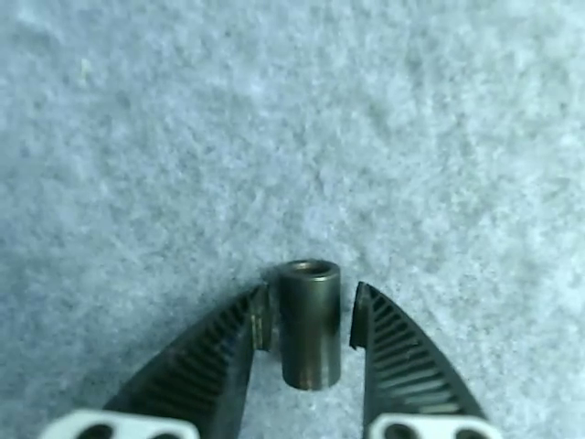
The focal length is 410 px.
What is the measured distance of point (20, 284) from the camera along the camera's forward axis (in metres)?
0.118

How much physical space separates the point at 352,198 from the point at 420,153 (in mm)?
24

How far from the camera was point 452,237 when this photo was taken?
0.127 metres

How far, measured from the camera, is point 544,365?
13.8 cm

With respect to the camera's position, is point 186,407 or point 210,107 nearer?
point 186,407

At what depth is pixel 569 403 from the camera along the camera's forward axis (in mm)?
142

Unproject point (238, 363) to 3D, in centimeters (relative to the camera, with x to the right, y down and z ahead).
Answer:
(-1.5, 3.3, 9.5)

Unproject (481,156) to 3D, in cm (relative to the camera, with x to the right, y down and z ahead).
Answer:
(5.3, -1.9, 12.3)

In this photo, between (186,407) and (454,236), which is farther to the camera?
(454,236)

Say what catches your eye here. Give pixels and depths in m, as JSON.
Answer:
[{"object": "dark metal sleeve", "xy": [308, 322], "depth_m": 0.111}]

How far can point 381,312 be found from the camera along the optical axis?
0.354 feet

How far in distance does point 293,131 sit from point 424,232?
0.050 meters

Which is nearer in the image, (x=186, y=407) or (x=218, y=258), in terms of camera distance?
(x=186, y=407)

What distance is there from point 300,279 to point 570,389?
107 mm

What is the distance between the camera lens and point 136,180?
0.379 feet

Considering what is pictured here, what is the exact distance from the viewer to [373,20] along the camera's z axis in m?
0.113

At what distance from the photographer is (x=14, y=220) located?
11.5 centimetres

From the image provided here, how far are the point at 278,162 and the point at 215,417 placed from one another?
0.223ft
